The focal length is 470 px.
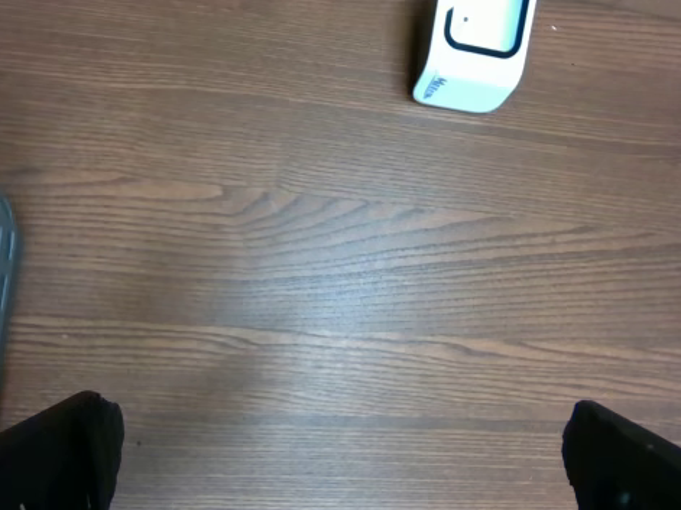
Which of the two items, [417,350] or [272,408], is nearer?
[272,408]

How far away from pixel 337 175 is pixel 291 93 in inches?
3.54

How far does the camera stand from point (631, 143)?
0.506 m

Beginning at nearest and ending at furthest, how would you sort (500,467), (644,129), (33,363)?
(33,363) → (500,467) → (644,129)

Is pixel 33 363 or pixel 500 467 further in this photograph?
pixel 500 467

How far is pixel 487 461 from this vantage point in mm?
427

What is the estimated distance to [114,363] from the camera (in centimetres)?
38.1

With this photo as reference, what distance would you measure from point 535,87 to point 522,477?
38.9 cm

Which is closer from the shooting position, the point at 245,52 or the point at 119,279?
the point at 119,279

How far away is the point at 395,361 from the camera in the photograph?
0.424 meters

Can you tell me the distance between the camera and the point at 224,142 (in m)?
0.424

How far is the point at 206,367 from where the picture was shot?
394mm

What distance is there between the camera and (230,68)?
1.426 ft

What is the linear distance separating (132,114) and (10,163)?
10.6cm

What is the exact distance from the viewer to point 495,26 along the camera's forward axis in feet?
1.342

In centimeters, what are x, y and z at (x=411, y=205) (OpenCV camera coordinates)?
(6.7, -4.7, 44.8)

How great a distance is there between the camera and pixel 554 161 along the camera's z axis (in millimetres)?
485

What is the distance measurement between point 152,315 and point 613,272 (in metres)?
0.448

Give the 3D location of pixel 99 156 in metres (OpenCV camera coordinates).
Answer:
(-0.208, -0.085, 0.402)

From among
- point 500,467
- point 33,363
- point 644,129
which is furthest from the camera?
point 644,129

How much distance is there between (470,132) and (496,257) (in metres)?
0.129

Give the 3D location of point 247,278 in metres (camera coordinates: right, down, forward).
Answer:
(-0.081, 0.020, 0.410)

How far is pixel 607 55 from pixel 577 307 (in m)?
0.284
